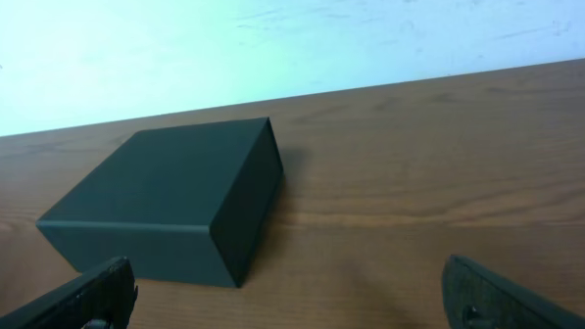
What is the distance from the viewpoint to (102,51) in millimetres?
688

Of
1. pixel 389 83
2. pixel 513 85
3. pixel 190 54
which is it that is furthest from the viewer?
pixel 190 54

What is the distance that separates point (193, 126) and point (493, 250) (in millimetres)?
349

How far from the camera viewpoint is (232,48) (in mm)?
623

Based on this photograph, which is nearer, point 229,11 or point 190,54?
point 229,11

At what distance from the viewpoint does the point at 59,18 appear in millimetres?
663

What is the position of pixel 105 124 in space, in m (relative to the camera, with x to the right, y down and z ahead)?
(-0.439, -0.093, 0.728)

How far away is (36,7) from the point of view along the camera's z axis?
2.160 ft

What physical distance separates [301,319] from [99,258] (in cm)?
21.6

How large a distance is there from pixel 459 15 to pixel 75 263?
636 millimetres

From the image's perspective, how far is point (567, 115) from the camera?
399 mm

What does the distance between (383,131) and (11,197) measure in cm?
63.2

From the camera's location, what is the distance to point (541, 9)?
0.489 m

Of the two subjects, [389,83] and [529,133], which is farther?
[389,83]

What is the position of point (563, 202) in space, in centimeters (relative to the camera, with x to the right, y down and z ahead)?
(24.8, 3.5, 29.6)

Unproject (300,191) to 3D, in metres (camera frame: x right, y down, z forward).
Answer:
(0.009, 0.033, 0.388)

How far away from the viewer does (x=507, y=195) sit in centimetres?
31.7

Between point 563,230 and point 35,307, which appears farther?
point 563,230

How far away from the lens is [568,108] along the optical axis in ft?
1.344

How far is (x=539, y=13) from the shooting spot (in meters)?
0.493

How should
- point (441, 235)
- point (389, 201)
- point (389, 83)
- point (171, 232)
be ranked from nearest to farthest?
point (171, 232)
point (441, 235)
point (389, 201)
point (389, 83)

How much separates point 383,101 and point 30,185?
2.095 feet

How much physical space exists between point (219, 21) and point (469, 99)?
457 millimetres
